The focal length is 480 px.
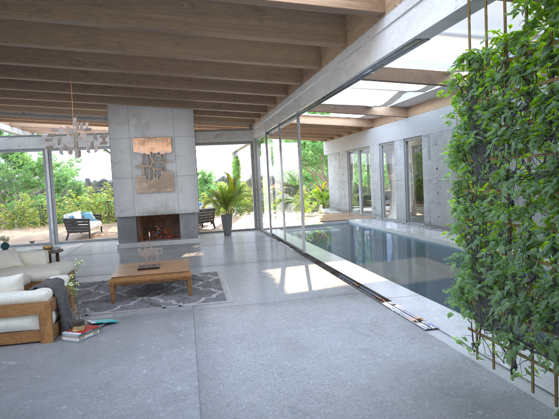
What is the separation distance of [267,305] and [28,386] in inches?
108

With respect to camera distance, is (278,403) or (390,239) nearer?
(278,403)

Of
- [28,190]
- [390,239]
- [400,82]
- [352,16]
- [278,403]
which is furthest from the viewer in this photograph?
[28,190]

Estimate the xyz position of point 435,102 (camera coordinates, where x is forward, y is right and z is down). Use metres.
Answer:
(12.48, 4.03, -2.77)

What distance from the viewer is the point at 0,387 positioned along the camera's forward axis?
12.4 feet

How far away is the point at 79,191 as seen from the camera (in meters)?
13.7

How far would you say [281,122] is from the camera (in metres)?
10.6

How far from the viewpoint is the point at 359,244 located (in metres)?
11.0

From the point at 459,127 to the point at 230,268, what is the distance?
551 centimetres

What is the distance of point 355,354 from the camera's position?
410 centimetres

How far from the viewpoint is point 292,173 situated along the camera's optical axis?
10.2 metres

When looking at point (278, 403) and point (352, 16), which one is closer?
point (278, 403)

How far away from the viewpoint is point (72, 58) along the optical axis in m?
7.62

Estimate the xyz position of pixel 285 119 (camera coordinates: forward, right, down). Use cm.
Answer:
(1001, 12, -187)

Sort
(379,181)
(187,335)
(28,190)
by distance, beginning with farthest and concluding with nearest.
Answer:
(379,181), (28,190), (187,335)

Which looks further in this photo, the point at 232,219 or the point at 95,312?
the point at 232,219

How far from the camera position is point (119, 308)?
6.01 metres

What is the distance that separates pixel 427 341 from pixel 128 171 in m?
9.28

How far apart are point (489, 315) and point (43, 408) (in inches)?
125

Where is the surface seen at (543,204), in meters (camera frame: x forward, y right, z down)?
(2.83, 1.55, -0.03)

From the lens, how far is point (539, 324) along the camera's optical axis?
2.87 m

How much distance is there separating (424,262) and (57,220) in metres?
10.2

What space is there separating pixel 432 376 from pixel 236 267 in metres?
5.30
